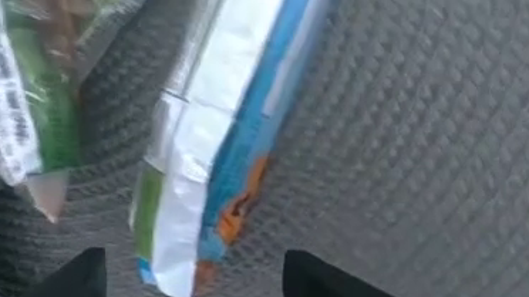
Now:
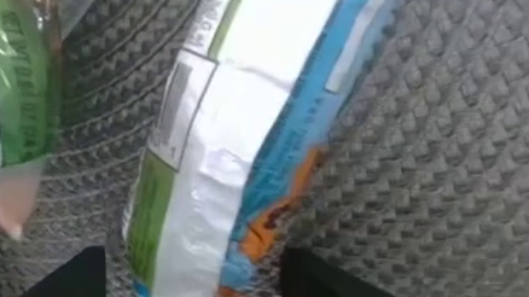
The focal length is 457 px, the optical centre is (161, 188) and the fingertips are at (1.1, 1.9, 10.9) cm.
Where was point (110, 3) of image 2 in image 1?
[113, 57]
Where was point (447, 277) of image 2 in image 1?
[372, 250]
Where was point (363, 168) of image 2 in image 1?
[302, 169]
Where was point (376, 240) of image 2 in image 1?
[318, 225]
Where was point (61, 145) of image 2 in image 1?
[80, 161]
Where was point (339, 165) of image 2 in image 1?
[285, 168]
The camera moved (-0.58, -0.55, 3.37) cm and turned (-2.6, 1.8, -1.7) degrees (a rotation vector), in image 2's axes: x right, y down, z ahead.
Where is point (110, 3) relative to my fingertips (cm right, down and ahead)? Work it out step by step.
Same point in image 1: (113, 57)
Lens distortion: small
Without the rotation = (113, 57) rotated by (2.6, -1.8, 1.7) degrees = (102, 32)
Disparity in y = 32 - 3 = 29 px
Pixels from centre = 32 - 188 = -156 px
Depth = (focal length * move down - pixels from centre * move ahead) / disparity = (457 * (-0.55) - (-156) * 3.37) / 29 = (-251.35 - (-525.72)) / 29 = 274.37 / 29 = 9.5 cm
Right of the camera = (x - centre x) * depth / focal length = (110 - 161) * 9.5 / 457 = -1.1 cm
Down from the camera = (y - centre y) * depth / focal length = (3 - 188) * 9.5 / 457 = -3.8 cm
Offset = (right, down, depth) - fingertips = (-1.1, -3.8, 9.5) - (1.1, 1.9, 10.9) = (-2.2, -5.7, -1.4) cm
Between the fingers? no
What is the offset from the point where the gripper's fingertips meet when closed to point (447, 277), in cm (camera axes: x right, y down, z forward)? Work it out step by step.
Same point in image 1: (372, 250)
Lens distortion: small
Without the rotation = (372, 250) rotated by (2.6, -1.8, 1.7) degrees = (352, 234)
Disparity in x = 352 - 447 = -95 px
Pixels from centre = 352 - 161 = 191 px
Depth = (focal length * move right - pixels from centre * move ahead) / disparity = (457 * (-0.58) - 191 * 3.37) / (-95) = (-265.06 - 643.67) / (-95) = -908.73 / (-95) = 9.6 cm
Right of the camera = (x - centre x) * depth / focal length = (447 - 161) * 9.6 / 457 = 6.0 cm
Down from the camera = (y - centre y) * depth / focal length = (277 - 188) * 9.6 / 457 = 1.9 cm
Offset = (right, down, depth) - fingertips = (6.0, 1.9, 9.6) - (1.1, 1.9, 10.9) = (4.9, 0.0, -1.3) cm
Between the fingers? maybe
